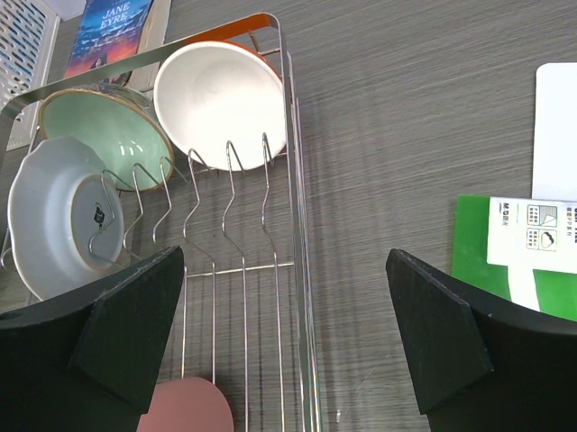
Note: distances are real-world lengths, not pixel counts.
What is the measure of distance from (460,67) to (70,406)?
0.382 meters

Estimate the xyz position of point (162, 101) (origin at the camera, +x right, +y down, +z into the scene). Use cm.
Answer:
(-10.4, -9.4, 28.9)

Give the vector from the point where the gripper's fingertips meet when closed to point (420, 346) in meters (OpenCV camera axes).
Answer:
(0.045, 0.024, -0.037)

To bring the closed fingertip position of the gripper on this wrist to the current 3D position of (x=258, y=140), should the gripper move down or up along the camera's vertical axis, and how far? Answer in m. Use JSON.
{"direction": "up", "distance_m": 0.084}

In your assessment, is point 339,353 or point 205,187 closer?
point 339,353

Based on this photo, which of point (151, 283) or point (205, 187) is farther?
point (205, 187)

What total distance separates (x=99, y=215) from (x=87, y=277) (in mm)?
53

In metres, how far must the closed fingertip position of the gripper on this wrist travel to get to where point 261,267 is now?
0.185

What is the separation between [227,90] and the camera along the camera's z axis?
29.1 centimetres

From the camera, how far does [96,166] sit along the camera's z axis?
306 mm

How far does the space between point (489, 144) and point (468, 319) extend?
27.2 centimetres

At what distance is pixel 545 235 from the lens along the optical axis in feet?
0.834

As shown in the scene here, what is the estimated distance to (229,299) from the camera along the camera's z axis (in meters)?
0.333

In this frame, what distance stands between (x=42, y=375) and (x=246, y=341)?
261mm

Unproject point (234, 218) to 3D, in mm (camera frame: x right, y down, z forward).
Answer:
(-56, 3, 360)

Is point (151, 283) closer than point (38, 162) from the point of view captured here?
Yes

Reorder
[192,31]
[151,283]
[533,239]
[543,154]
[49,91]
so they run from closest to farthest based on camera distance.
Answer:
[151,283] < [533,239] < [543,154] < [49,91] < [192,31]

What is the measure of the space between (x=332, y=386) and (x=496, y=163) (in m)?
0.231

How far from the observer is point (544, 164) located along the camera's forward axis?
283 millimetres

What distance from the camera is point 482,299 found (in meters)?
0.092

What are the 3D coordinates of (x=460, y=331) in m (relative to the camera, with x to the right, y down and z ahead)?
(0.042, 0.029, 0.086)

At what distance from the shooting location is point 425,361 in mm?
107

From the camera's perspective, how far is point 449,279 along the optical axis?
4.18 inches

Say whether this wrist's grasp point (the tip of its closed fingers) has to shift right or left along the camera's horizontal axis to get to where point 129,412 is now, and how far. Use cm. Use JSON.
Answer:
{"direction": "left", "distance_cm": 4.4}

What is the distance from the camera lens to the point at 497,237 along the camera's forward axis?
0.264 metres

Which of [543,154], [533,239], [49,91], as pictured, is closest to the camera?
[533,239]

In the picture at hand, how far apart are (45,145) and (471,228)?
33.4 cm
